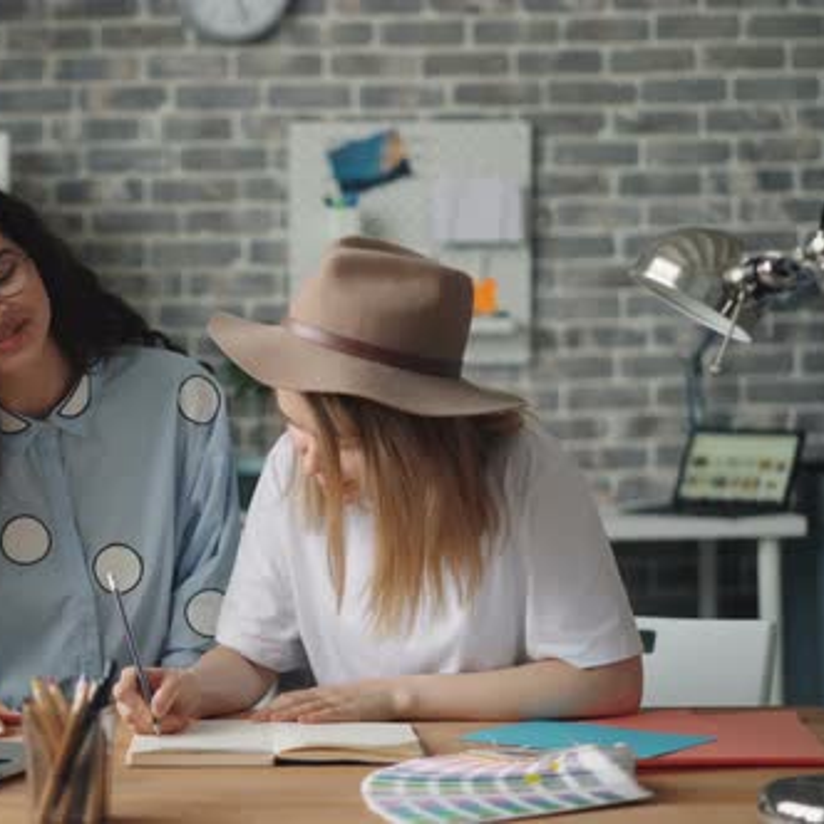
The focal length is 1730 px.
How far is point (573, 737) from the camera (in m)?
1.81
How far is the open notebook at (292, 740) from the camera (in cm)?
176.7
